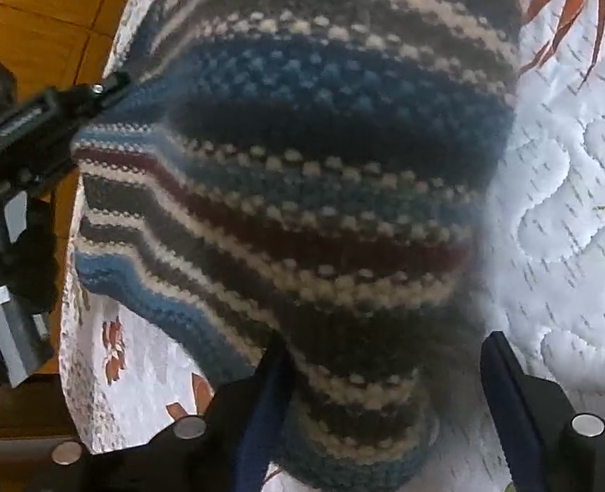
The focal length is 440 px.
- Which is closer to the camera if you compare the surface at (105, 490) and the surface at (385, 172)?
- the surface at (105, 490)
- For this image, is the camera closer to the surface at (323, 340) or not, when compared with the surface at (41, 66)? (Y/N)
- Y
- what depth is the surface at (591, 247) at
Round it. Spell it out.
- ten centimetres
